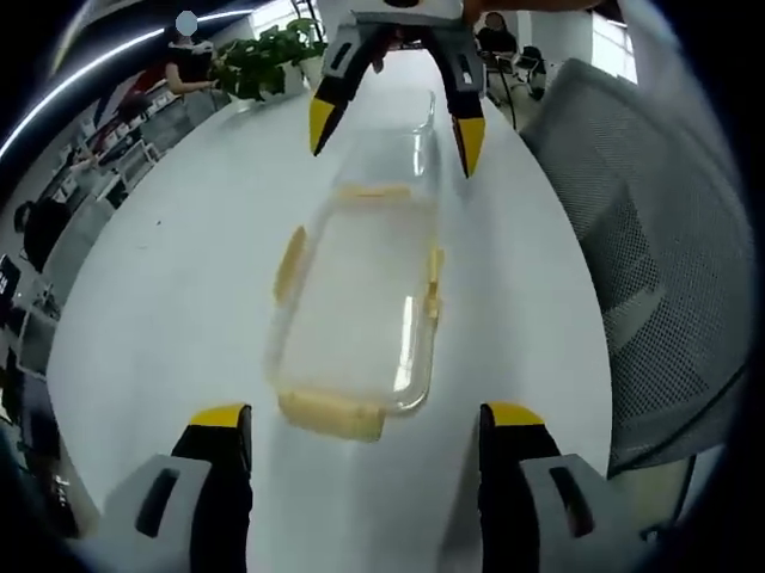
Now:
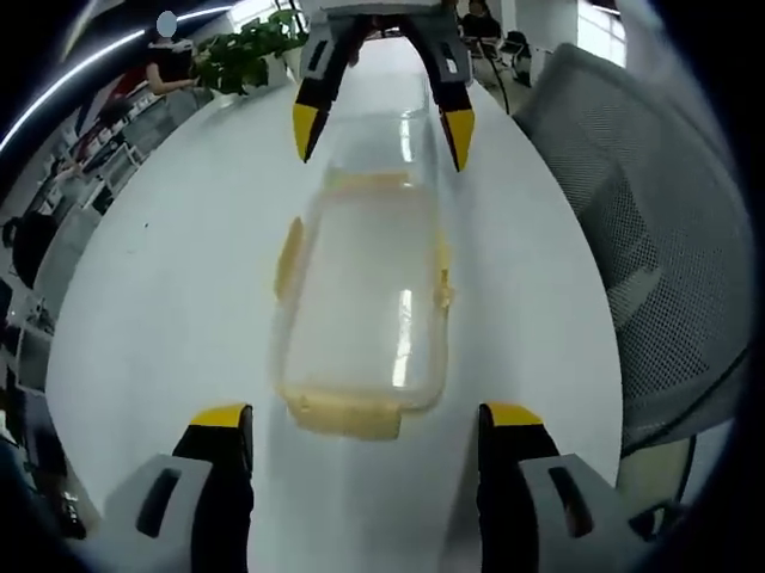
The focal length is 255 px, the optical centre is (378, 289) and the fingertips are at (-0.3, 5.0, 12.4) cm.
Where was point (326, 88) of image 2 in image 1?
[345, 88]
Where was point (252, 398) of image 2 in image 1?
[251, 398]
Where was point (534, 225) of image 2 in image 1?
[533, 239]
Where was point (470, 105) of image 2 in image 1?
[482, 114]
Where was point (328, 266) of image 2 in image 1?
[328, 274]
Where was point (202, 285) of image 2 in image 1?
[208, 284]
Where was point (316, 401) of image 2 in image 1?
[304, 399]
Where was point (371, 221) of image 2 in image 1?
[372, 233]
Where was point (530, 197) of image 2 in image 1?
[530, 212]
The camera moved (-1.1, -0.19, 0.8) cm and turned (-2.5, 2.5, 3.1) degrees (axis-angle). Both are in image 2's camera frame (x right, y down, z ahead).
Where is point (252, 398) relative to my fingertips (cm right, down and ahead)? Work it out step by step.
Match in image 1: (251, 398)
Lens distortion: too large to triangulate
Estimated depth ~ 14.7 cm
Right of the camera ~ -8.6 cm
Down from the camera ~ 7.5 cm
Offset = (right, down, depth) - fingertips = (-8.6, 7.5, 14.7) - (-0.3, 5.0, 12.4) = (-8.3, 2.5, 2.3) cm
Would closing now pinch that exact spot? no
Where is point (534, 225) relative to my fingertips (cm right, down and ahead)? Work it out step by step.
Match in image 1: (533, 239)
Lens distortion: too large to triangulate
Estimated depth ~ 18.0 cm
Right of the camera ~ 13.2 cm
Down from the camera ~ -5.4 cm
Offset = (right, down, depth) - fingertips = (13.2, -5.4, 18.0) - (-0.3, 5.0, 12.4) = (13.5, -10.4, 5.6) cm
Would closing now pinch that exact spot? no
